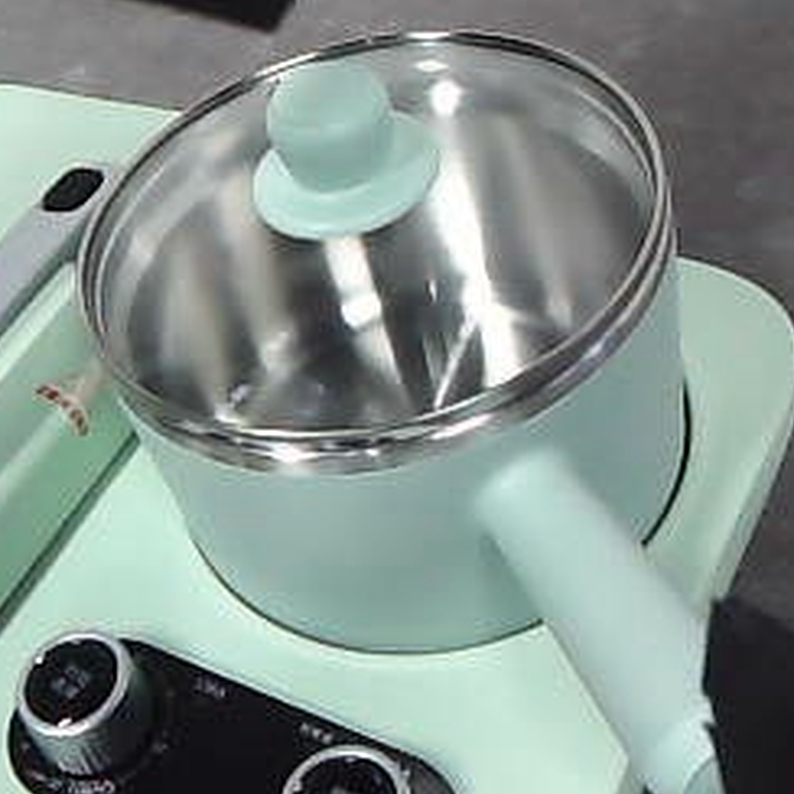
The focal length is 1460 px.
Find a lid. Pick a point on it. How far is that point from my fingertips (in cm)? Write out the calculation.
Where the fingertips would meet: pixel (252, 653), depth ≈ 12.3 cm
Lid: pixel (385, 274), depth ≈ 36.2 cm
Ahead = object depth - fingertip depth = 36.2 - 12.3 = 23.9 cm
Right of the fingertips ≈ 3.5 cm
Down from the fingertips ≈ -3.6 cm
Straight-line distance = √(ahead² + right² + down²) = √(23.9² + 3.5² + (-3.6)²) = 24.4 cm
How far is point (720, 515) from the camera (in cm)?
39.6
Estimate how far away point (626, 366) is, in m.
0.352
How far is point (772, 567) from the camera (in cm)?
44.0
